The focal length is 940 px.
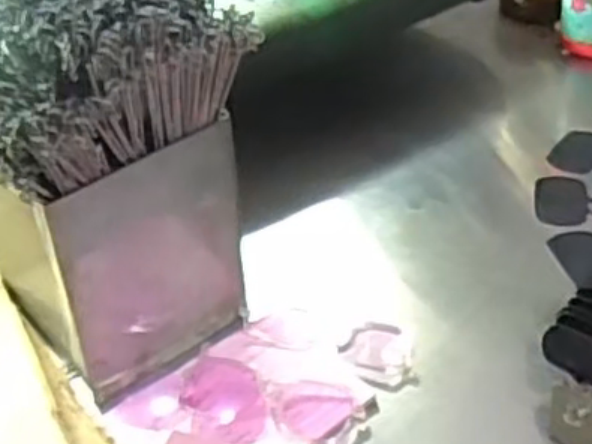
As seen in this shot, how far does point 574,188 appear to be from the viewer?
741 millimetres

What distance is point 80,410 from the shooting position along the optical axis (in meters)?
0.70

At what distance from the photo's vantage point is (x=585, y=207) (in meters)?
0.72

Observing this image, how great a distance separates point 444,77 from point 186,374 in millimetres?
560

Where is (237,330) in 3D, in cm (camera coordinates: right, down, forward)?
(-4.9, 9.0, 77.7)

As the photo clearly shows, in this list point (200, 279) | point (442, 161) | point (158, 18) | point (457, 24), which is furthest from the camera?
point (457, 24)

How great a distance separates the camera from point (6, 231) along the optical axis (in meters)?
0.77

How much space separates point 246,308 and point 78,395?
0.16m

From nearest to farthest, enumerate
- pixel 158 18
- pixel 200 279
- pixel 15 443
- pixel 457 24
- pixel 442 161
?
pixel 158 18
pixel 15 443
pixel 200 279
pixel 442 161
pixel 457 24

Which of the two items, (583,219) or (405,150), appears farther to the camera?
(405,150)

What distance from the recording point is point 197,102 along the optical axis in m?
0.63

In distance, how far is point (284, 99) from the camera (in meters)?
1.03

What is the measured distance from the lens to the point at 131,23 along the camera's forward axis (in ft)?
1.65

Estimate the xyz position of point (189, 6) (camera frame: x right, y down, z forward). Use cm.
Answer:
(-6.2, -12.5, 53.6)

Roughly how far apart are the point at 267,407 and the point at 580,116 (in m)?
0.57

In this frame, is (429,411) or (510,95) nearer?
(429,411)

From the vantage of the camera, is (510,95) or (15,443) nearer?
(15,443)

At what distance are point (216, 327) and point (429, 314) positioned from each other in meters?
0.18

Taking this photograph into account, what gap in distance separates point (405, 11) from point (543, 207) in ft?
1.25

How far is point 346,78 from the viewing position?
1068 mm

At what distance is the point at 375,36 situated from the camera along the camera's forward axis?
104.1 cm

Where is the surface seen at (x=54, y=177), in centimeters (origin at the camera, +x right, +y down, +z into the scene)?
(-15.2, -2.8, 58.2)

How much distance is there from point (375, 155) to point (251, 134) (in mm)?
194
